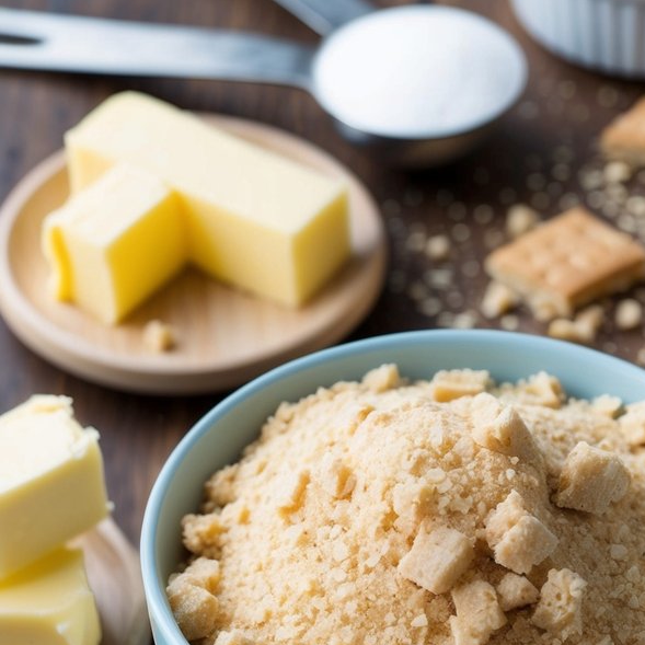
Prompt: Any idea how wide the stacked butter block seen at <186, 211> is?
[A] 9 centimeters
[B] 12 centimeters
[C] 6 centimeters
Response: [A] 9 centimeters

Prompt: How much distance separates the camera from the stacked butter block seen at <186, 211>?
[A] 72 centimeters
[B] 106 centimeters
[C] 156 centimeters
Response: [A] 72 centimeters

Prompt: Tell me the distance from the viewpoint to the graham cracker square seen at <568, 262>.
[A] 74 centimeters
[B] 34 centimeters
[C] 159 centimeters
Response: [A] 74 centimeters

